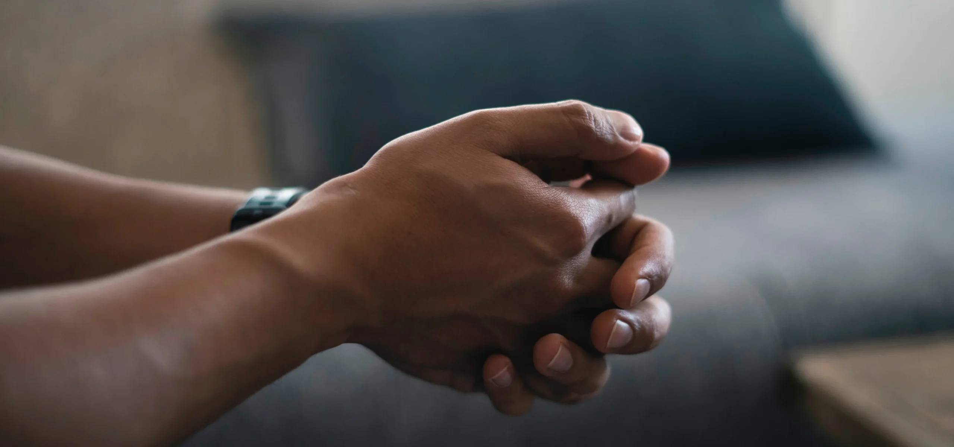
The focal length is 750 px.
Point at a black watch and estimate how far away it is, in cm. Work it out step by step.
Position in the image: (265, 205)
Edge pixels: (232, 221), (303, 188)
Span in the image = √((303 - 232)² + (221 - 188)²) = 78 px
Physical span ≈ 3.6 cm
Distance from the camera = focal length × physical span / span in the image = 750 × 3.6 / 78 = 34.6 cm
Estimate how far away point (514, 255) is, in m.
0.304
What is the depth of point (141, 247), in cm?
35.4
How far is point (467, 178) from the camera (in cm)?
29.2
